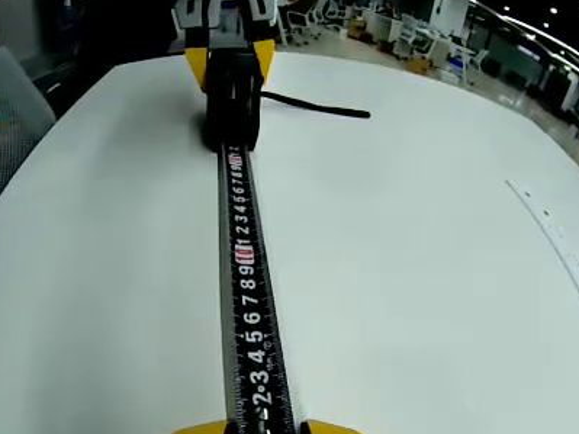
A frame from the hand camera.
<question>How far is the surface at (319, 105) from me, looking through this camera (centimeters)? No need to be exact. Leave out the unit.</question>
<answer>37</answer>
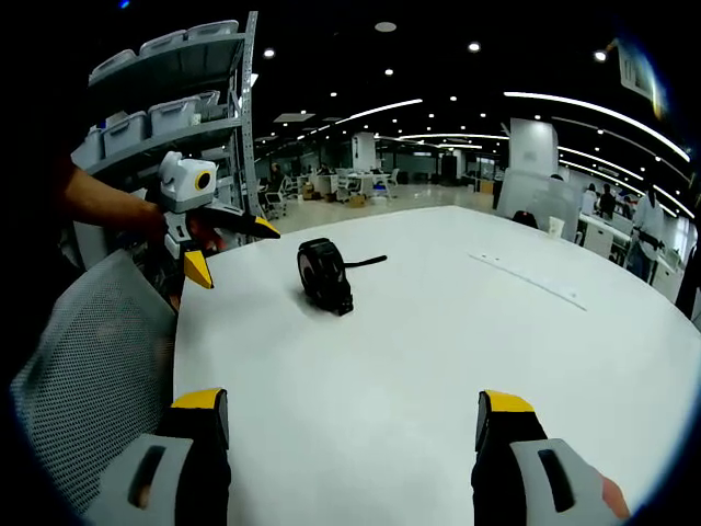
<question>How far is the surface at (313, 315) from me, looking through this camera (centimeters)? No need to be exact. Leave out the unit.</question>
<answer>31</answer>
